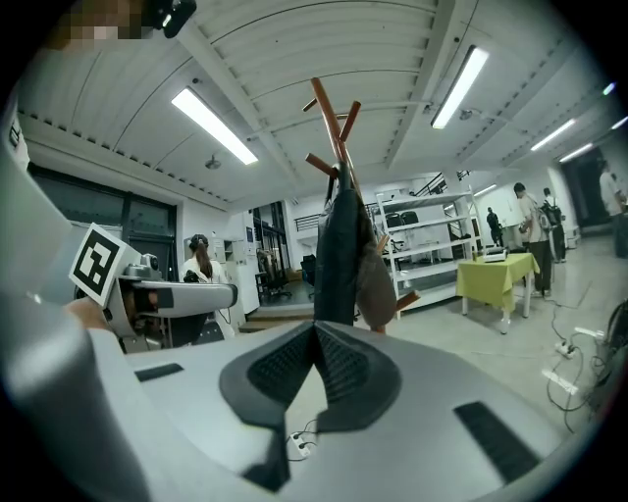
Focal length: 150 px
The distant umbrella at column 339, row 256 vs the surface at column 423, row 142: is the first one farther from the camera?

No

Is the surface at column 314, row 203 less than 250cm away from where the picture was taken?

No

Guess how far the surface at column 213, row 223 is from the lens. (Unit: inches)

112.6in

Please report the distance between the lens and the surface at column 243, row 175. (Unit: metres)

2.380m

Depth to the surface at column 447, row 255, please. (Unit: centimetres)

389.7cm

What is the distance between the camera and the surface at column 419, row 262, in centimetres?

480.7cm

